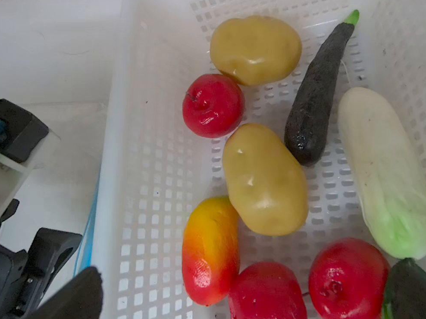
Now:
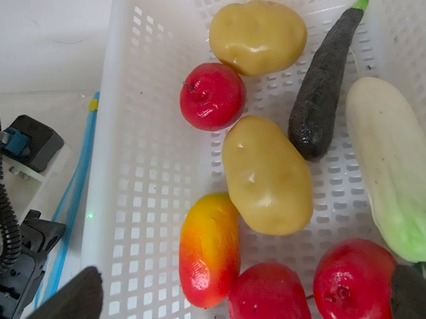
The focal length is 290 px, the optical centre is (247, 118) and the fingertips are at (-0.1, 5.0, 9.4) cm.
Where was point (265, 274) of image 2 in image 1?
[263, 272]
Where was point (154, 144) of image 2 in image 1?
[158, 150]
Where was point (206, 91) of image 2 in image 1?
[207, 100]
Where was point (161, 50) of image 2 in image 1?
[164, 62]
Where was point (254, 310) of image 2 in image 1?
[253, 305]
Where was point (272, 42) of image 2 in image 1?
[269, 55]
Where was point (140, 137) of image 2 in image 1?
[146, 144]
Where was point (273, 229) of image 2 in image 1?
[270, 230]
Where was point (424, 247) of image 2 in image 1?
[410, 244]
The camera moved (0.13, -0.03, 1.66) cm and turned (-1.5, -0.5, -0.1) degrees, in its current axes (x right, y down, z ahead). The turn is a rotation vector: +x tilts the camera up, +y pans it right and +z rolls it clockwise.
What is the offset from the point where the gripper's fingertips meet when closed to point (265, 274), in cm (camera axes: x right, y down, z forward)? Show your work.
In image 1: (263, 272)
Lens distortion: small, but non-square pixels can throw off triangulation
Estimated depth ≈ 20.4 cm
Right of the camera ≈ 1.3 cm
Down from the camera ≈ 10.3 cm
From the fingertips = (right, down, depth) - fingertips = (1.3, 10.3, 20.4) - (-0.1, 5.0, 9.4) = (1.4, 5.3, 11.0) cm
Would the fingertips close on that exact spot? no
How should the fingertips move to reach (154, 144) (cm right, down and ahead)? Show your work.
In image 1: (158, 150)
Lens distortion: small
With the camera's turn undone = (158, 150) rotated by (1.5, 0.5, 0.1) degrees = (161, 142)
Shift in x = 161 - 154 = 7 px, too small to triangulate
Estimated depth ≈ 24.4 cm
Right of the camera ≈ -7.8 cm
Down from the camera ≈ 2.0 cm
From the fingertips = (right, down, depth) - fingertips = (-7.8, 2.0, 24.4) - (-0.1, 5.0, 9.4) = (-7.7, -3.0, 15.0) cm
Would the fingertips close on that exact spot? no
